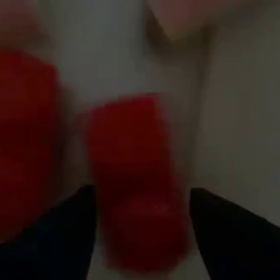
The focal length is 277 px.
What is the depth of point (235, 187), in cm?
11.3
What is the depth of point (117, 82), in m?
0.112
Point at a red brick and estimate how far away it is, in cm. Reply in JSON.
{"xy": [138, 188], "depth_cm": 9.2}
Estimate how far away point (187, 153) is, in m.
0.113
